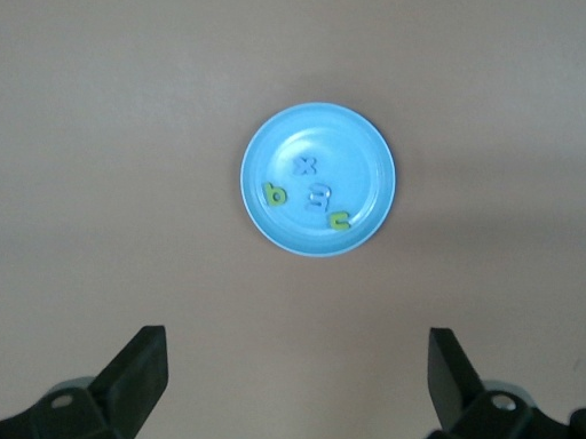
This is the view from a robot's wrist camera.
> How wide should I open the fingers to get around the blue plate?
about 19.9 cm
> distance from camera to the blue plate?
about 59.2 cm
